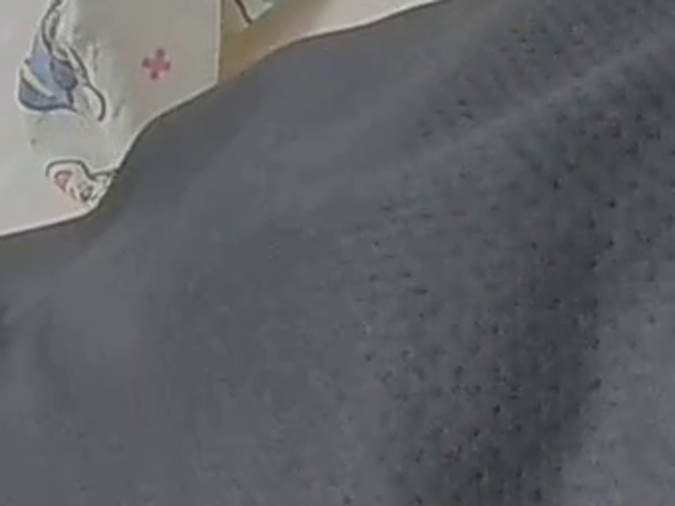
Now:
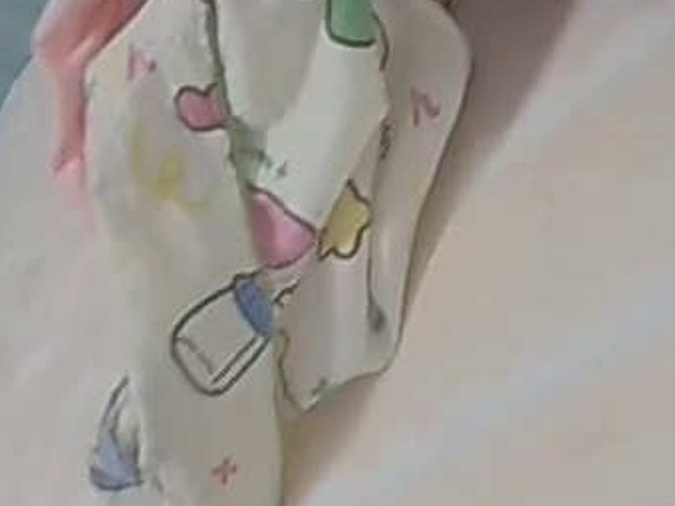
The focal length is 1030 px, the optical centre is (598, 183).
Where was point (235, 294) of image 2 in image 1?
out of view
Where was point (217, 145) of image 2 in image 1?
out of view
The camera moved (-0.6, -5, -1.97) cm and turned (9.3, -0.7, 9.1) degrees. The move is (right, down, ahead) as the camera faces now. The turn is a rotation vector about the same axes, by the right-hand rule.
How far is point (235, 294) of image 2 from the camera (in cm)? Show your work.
In image 1: out of view, so can't triangulate
Estimated depth: about 26.5 cm
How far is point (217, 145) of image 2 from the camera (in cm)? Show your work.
In image 1: out of view, so can't triangulate
Estimated depth: about 27.4 cm
